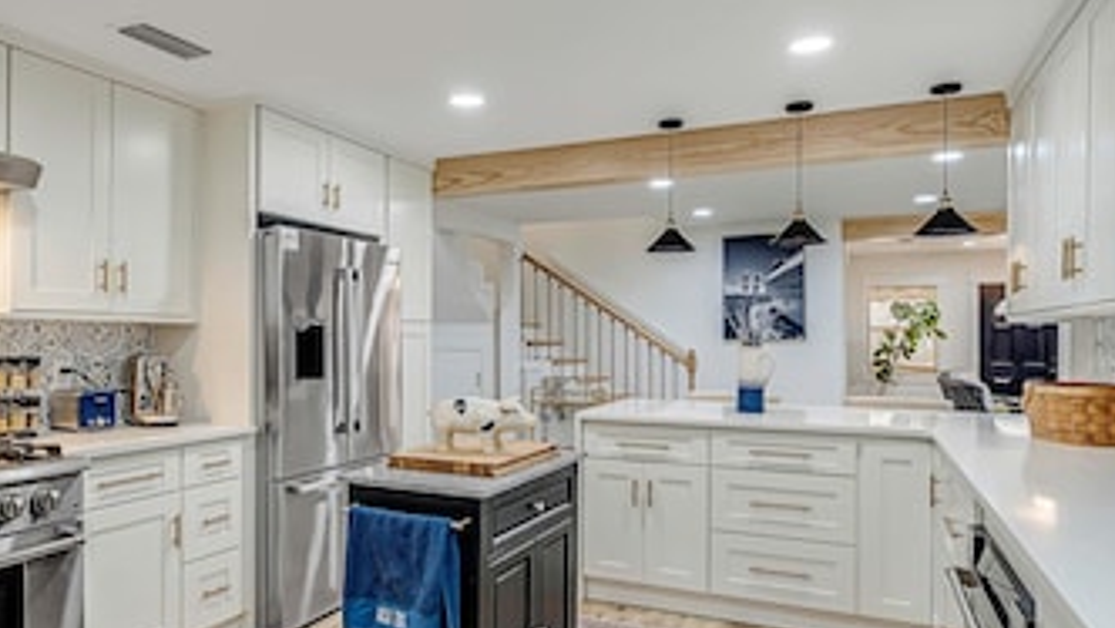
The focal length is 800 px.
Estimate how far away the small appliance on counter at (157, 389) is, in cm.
355.3
